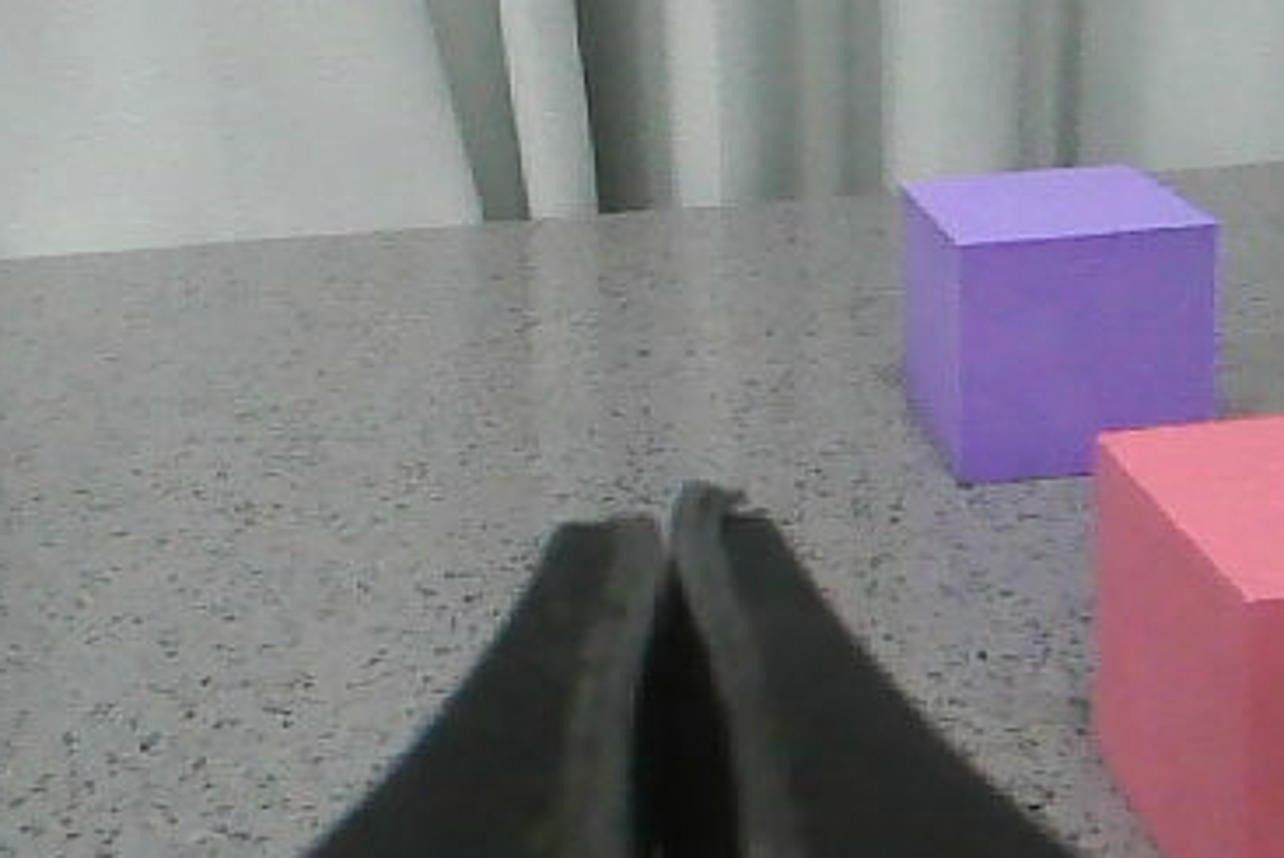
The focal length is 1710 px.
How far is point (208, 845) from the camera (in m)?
0.291
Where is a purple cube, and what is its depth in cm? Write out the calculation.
Location: (1061, 323)
Edges: (906, 327), (1217, 319)
Apparent size = sqrt((1217 - 906)**2 + (327 - 319)**2) = 311 px
True size ~ 7.7 cm
Depth = focal length * true size / apparent size = 1710 * 7.7 / 311 = 42.3 cm
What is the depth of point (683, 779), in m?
0.102
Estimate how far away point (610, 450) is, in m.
0.441
